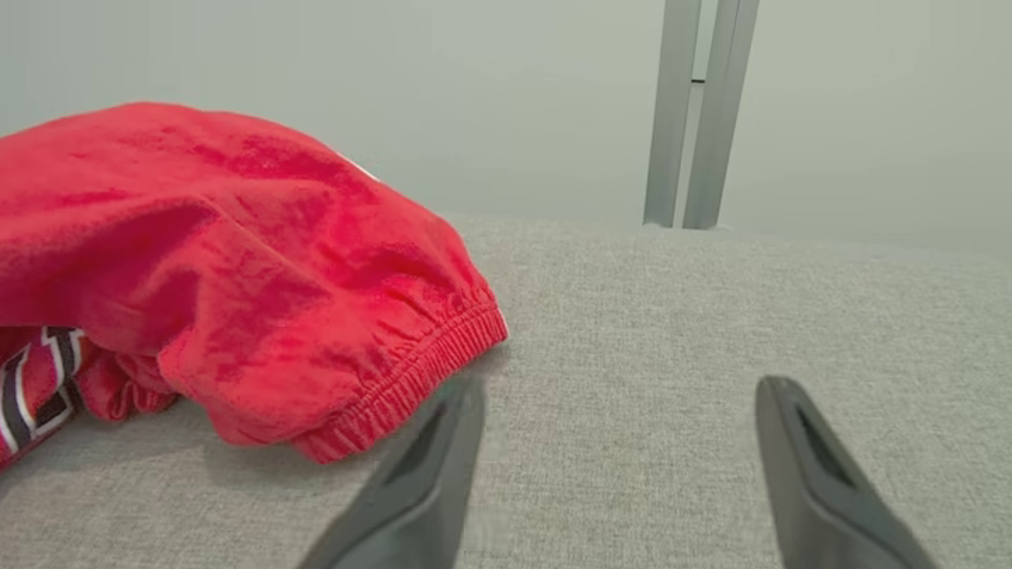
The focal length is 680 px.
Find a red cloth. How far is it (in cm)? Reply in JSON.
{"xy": [166, 226], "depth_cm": 19.5}
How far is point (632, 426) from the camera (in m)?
0.26
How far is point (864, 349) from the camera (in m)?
0.31
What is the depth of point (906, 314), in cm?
33.9
